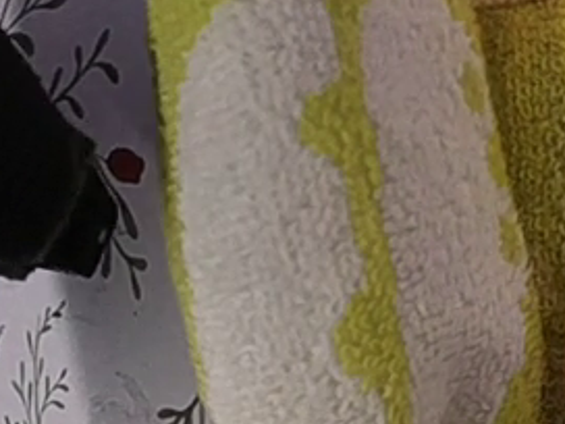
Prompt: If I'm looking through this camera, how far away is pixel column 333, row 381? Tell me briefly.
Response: The depth of pixel column 333, row 381 is 0.072 meters.

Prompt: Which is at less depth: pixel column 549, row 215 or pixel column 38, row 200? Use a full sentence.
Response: In this photo, of pixel column 549, row 215 and pixel column 38, row 200, the one closer to the camera is pixel column 38, row 200.

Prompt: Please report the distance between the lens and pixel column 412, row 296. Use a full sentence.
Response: The distance between the lens and pixel column 412, row 296 is 0.075 meters.

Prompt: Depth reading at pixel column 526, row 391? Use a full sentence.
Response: Pixel column 526, row 391 appears at a camera distance of 0.089 meters.

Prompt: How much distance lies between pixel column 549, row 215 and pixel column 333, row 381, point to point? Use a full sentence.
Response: As the crow flies, pixel column 549, row 215 to pixel column 333, row 381 is 0.047 meters.

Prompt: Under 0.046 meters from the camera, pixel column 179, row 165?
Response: no

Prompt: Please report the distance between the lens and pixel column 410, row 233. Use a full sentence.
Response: Relative to the camera, pixel column 410, row 233 sits at a depth of 0.076 meters.

